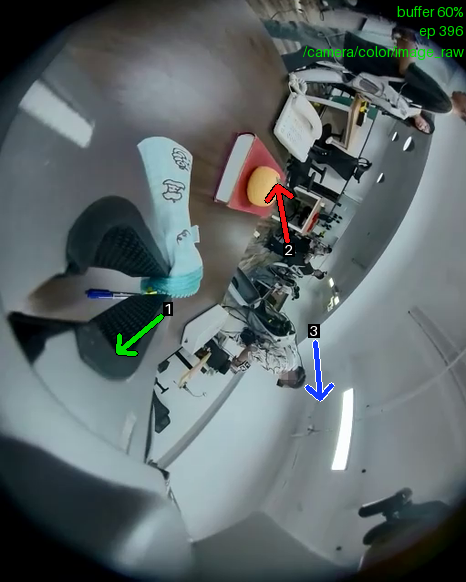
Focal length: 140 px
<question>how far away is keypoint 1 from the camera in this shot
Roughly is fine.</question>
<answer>Roughly 5 cm.</answer>
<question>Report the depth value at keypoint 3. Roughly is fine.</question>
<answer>Roughly 236 cm.</answer>
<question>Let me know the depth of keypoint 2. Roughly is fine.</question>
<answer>Roughly 27 cm.</answer>
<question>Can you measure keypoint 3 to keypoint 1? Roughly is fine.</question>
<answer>Roughly 394 cm.</answer>
